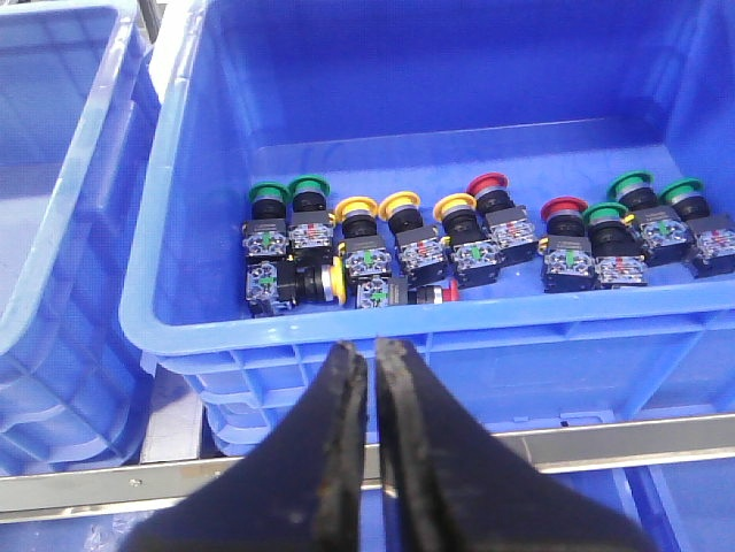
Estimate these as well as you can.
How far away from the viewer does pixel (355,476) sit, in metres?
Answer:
0.082
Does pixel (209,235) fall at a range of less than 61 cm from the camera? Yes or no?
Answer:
yes
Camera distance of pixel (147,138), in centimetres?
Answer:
42.7
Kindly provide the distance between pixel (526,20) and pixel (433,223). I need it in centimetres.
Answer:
18.8
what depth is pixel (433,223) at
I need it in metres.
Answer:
0.496
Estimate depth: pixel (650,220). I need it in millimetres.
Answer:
452
